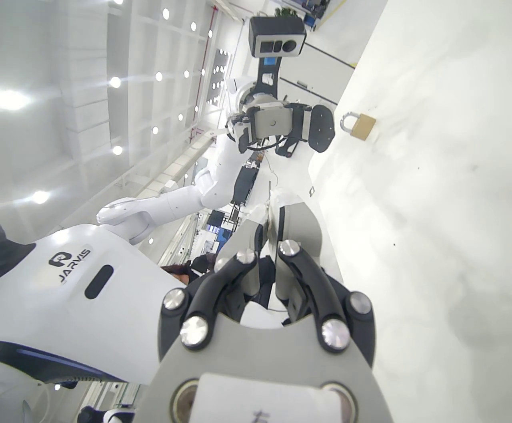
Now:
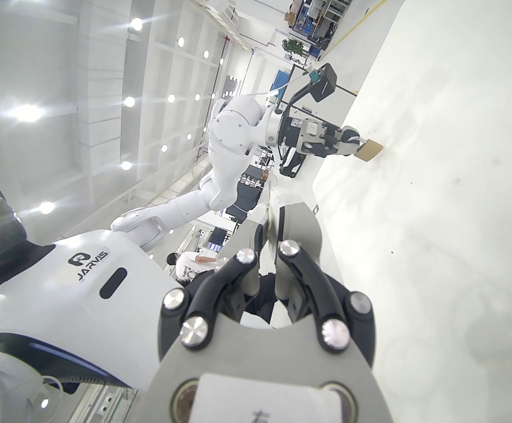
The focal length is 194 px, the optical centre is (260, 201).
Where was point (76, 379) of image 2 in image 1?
[71, 379]
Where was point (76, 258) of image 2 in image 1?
[56, 259]
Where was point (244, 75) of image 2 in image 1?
[235, 48]
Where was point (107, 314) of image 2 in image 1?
[95, 315]
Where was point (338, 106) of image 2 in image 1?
[335, 81]
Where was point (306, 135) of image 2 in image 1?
moved
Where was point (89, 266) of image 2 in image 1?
[70, 266]
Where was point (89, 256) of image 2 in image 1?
[70, 255]
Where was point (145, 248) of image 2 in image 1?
[134, 241]
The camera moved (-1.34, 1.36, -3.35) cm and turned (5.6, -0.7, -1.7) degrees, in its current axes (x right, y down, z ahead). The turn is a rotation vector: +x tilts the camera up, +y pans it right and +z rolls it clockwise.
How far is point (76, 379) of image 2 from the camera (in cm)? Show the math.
Same point in image 1: (71, 379)
Lens distortion: too large to triangulate
Depth ≈ 29.9 cm
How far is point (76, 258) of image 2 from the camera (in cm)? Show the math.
Same point in image 1: (56, 259)
Lens distortion: too large to triangulate
Depth ≈ 34.7 cm
